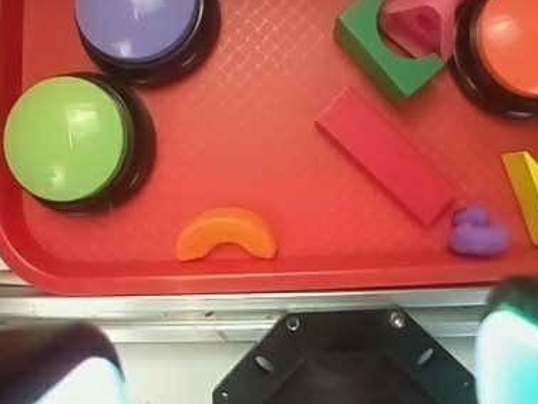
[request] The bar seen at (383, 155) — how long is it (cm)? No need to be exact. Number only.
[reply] 9
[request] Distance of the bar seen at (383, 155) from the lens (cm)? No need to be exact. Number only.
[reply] 28
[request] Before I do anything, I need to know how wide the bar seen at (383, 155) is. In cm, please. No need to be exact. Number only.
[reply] 3
